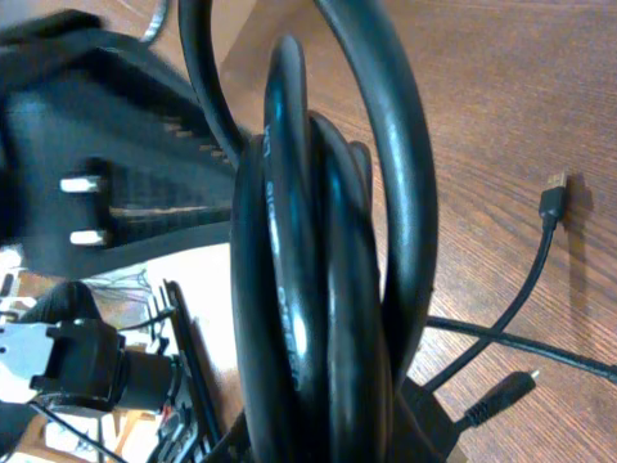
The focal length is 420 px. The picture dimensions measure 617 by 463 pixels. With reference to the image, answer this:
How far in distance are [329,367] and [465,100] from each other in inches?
13.44

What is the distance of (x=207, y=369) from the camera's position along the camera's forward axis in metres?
0.51

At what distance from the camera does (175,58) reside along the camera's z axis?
2.842ft

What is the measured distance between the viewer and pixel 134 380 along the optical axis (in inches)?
18.29

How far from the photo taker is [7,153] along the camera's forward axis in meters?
0.11

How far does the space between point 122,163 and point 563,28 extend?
0.33m

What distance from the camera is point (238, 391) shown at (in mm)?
450

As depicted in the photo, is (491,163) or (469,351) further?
(491,163)

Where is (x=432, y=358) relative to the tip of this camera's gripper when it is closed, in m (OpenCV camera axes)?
(0.082, 0.054, 0.194)

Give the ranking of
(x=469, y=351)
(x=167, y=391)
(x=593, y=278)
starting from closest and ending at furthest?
(x=593, y=278), (x=469, y=351), (x=167, y=391)

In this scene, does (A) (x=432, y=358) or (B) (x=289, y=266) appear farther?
(A) (x=432, y=358)

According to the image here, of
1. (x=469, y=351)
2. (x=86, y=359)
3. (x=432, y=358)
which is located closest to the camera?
(x=469, y=351)

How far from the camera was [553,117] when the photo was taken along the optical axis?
0.28m

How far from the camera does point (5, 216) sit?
0.12 meters

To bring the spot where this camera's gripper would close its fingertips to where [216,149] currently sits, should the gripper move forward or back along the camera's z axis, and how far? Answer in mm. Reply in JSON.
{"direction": "forward", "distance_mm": 39}

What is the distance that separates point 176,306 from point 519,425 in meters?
0.50

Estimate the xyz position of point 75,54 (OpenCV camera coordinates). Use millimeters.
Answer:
(-72, -55, 132)

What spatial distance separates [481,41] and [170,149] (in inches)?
13.21

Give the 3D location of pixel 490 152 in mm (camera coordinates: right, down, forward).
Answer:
(139, -61, 312)

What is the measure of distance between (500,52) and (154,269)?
655 millimetres

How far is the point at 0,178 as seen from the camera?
11.6 cm

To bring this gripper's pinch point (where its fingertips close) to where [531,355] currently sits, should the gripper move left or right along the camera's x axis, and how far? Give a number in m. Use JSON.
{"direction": "right", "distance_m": 0.128}

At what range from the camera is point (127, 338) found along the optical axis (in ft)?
1.92

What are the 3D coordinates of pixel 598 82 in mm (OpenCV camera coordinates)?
(193, -99, 266)

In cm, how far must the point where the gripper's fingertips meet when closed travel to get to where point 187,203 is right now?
7.2

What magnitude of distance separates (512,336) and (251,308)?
218mm
